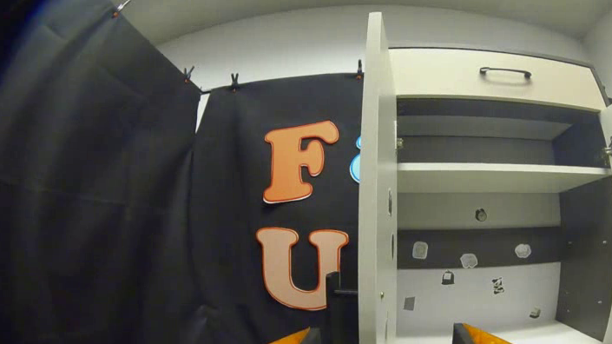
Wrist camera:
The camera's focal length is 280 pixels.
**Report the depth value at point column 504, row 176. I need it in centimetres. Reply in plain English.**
The distance from the camera to point column 504, row 176 comes out to 47.7 centimeters.

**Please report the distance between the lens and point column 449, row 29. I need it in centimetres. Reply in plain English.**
Looking through the camera, point column 449, row 29 is about 157.0 centimeters away.

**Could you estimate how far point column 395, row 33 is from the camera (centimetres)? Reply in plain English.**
The estimated depth of point column 395, row 33 from the camera is 167.6 centimeters.

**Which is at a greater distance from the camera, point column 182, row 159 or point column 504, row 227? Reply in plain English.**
Comparing how far point column 182, row 159 and point column 504, row 227 are from the camera, the farther is point column 182, row 159.

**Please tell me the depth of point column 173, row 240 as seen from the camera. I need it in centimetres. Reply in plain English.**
From the lens, point column 173, row 240 is about 89.6 centimeters away.

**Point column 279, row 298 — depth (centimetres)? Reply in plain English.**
Seen from the camera, point column 279, row 298 lies at a depth of 96.3 centimeters.

